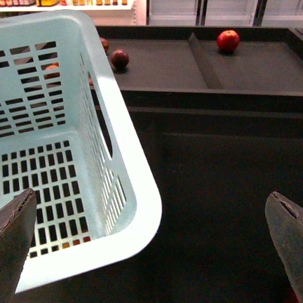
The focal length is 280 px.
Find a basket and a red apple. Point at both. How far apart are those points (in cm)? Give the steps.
Basket: at (120, 141), depth ≈ 23.1 cm
Red apple: at (227, 40), depth ≈ 116.9 cm
Difference across the image ≈ 59.3 cm
Depth difference = 116.9 - 23.1 = 93.8 cm
Total distance = √(difference across the image² + depth difference²) = √(59.3² + 93.8²) = 111.0 cm
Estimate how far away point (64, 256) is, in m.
0.172
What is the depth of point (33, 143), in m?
0.450
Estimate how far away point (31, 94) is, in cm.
39.1
